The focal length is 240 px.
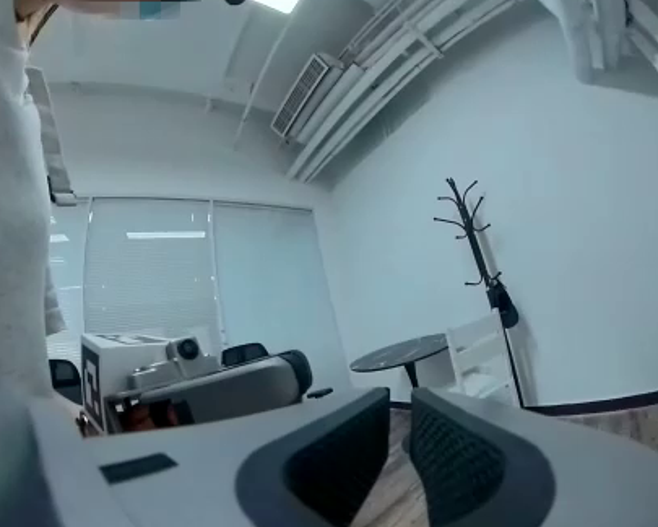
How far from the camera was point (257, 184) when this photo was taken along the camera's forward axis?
279.4 cm

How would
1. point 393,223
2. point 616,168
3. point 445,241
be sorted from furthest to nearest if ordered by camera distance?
point 393,223, point 445,241, point 616,168

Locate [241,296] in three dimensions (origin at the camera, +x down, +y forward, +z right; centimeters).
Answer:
(31.5, 241.3, -85.5)

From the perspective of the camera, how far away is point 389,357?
155.0 centimetres

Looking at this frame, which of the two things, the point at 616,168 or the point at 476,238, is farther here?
the point at 476,238

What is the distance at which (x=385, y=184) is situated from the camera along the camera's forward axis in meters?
2.283

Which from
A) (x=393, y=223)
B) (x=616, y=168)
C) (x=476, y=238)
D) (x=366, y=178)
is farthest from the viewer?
(x=366, y=178)

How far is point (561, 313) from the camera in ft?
3.277

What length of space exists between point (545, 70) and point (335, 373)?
11.033 ft

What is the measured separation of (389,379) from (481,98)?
9.129ft

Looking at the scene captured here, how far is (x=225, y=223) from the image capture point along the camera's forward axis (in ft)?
8.239

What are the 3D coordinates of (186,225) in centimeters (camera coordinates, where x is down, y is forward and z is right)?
(-35.7, 230.4, -137.4)

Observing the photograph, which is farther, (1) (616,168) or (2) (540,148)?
(2) (540,148)

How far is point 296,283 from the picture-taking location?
2.763 m

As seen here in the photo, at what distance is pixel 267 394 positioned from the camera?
0.381ft

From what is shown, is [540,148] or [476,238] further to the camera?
[476,238]

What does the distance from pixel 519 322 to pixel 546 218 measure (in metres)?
0.700

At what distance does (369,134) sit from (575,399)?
2993 mm

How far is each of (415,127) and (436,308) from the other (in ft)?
5.291

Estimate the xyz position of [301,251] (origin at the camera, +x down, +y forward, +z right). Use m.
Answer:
(-0.140, 2.903, -0.322)

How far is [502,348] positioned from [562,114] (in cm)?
149.3

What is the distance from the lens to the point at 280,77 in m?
2.251

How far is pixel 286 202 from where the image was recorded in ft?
9.629
